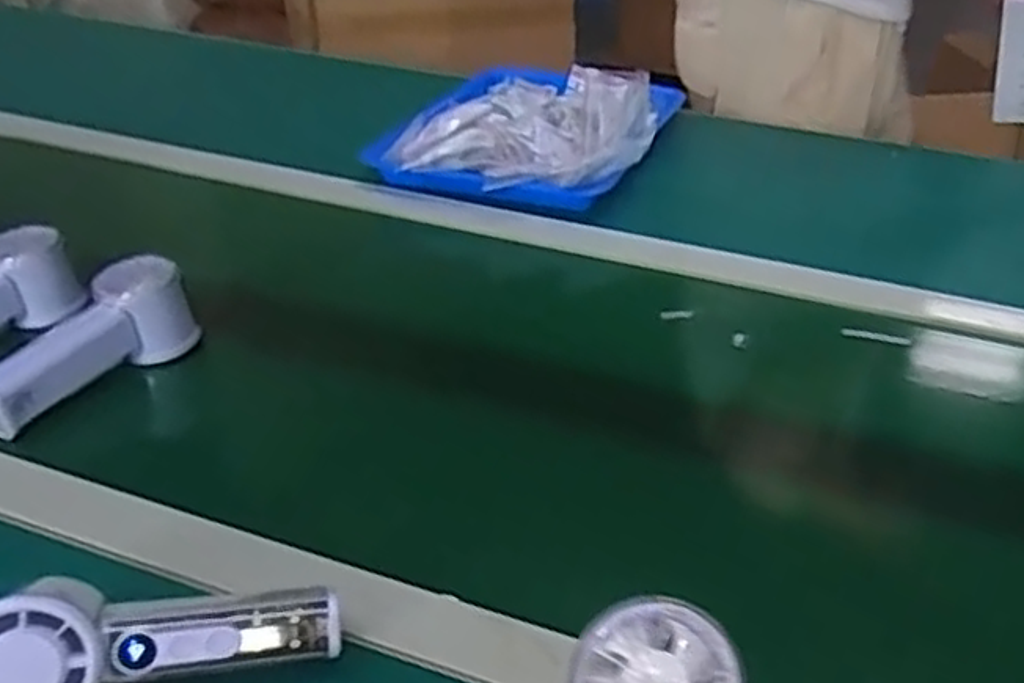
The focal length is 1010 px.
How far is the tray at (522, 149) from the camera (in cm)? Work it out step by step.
Opposite edges: (361, 155), (684, 94)
Physical span ≈ 33.5 cm
Span in the image = √((684 - 361)² + (155 - 94)²) = 329 px
Depth = focal length × physical span / span in the image = 1010 × 33.5 / 329 = 102.8 cm
